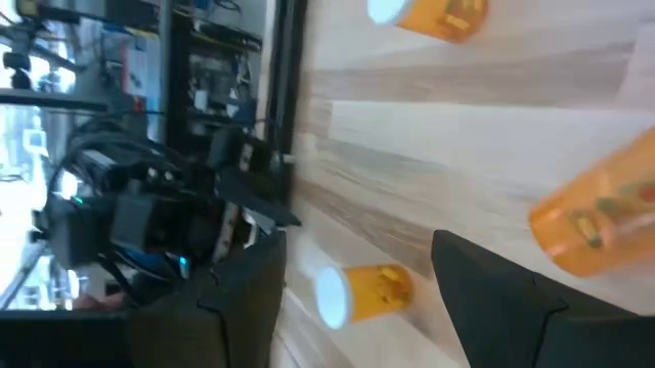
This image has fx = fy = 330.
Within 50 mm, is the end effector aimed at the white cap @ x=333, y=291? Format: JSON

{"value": false}

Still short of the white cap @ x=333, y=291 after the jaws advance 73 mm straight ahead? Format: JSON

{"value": true}

